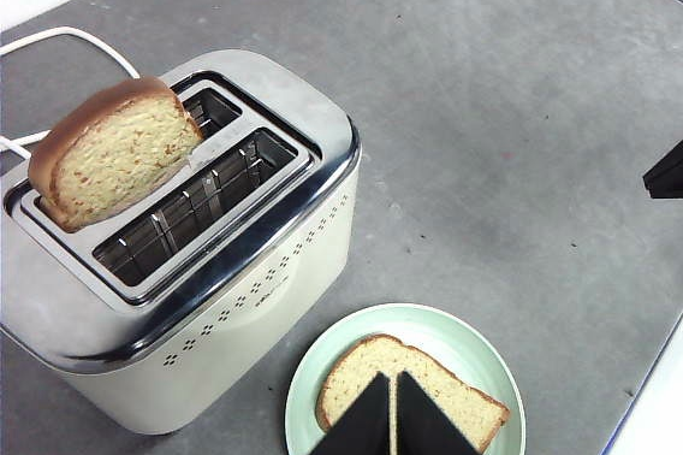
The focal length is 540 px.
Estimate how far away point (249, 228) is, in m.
0.343
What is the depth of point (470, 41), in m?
0.755
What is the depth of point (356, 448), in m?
0.087
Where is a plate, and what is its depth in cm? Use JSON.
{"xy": [437, 332], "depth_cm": 52.2}
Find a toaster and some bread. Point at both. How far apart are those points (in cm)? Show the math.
Toaster: pixel (150, 306), depth ≈ 30.9 cm
Bread: pixel (126, 140), depth ≈ 33.9 cm
Difference in the image plane ≈ 10.4 cm
Depth difference = 33.9 - 30.9 = 3.0 cm
Straight-line distance = √(difference in the image plane² + depth difference²) = √(10.4² + 3.0²) = 10.8 cm
